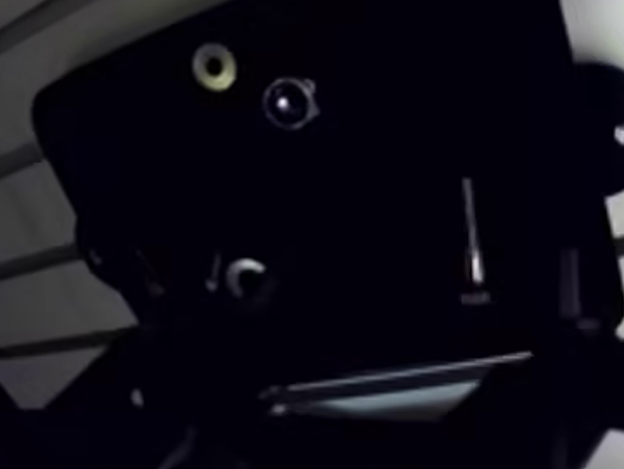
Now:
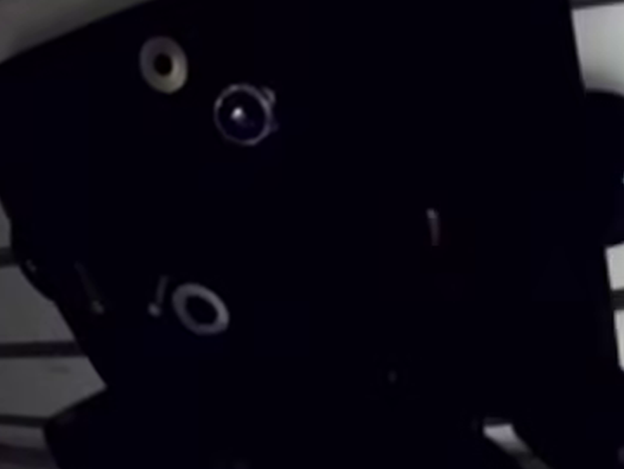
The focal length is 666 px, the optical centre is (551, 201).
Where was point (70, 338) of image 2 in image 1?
[133, 323]
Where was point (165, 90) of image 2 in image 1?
[215, 89]
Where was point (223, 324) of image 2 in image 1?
[270, 289]
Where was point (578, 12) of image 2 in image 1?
out of view
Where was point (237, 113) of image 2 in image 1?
[282, 102]
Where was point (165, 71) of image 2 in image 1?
[216, 72]
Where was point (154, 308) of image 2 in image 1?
[211, 284]
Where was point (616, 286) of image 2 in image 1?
[618, 234]
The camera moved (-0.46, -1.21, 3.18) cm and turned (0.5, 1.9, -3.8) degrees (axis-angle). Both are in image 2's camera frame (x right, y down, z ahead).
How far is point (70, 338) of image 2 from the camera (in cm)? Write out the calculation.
Match in image 1: (133, 323)
Lens distortion: too large to triangulate
Depth ≈ 22.7 cm
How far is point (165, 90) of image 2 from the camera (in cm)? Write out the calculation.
Match in image 1: (215, 89)
Lens distortion: too large to triangulate
Depth ≈ 16.8 cm
